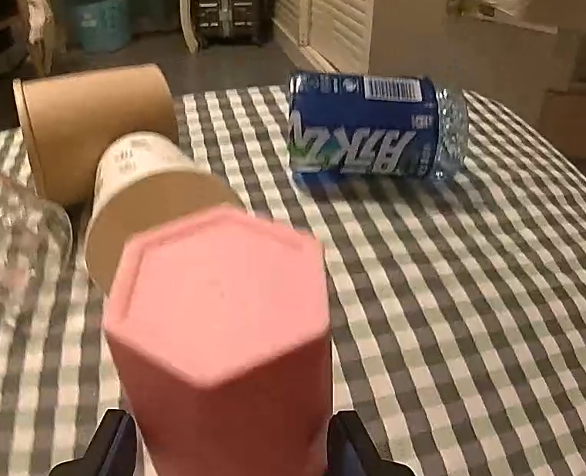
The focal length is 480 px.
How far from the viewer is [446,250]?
255mm

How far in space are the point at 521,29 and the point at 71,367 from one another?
1.344 metres

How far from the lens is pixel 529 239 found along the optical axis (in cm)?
26.9

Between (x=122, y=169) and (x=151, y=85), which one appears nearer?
(x=122, y=169)

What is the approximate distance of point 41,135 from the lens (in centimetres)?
22.1

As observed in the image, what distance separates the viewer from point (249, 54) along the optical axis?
6.643ft

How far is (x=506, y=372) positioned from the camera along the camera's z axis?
193mm

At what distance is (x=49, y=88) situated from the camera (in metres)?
0.230

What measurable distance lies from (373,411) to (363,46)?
1.113 metres

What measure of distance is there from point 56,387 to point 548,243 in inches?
11.17

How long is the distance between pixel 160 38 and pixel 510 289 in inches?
94.32

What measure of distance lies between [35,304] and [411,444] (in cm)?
18.7

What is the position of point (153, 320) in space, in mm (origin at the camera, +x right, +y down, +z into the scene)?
(-28, 16, 91)

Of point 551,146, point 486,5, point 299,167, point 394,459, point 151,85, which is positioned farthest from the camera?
point 486,5

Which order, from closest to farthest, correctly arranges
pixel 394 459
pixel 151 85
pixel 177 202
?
pixel 394 459
pixel 177 202
pixel 151 85

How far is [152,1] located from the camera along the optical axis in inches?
84.90

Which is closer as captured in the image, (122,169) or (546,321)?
(122,169)

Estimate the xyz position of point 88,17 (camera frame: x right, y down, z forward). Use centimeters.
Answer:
(-94.5, -111.1, 198.0)

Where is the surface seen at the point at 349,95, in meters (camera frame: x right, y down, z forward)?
(0.034, -0.083, 0.266)

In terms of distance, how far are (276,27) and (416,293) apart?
214.9cm

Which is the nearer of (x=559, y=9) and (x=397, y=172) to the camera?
(x=397, y=172)

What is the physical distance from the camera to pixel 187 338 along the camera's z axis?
3.46 inches

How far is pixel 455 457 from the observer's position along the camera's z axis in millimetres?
162
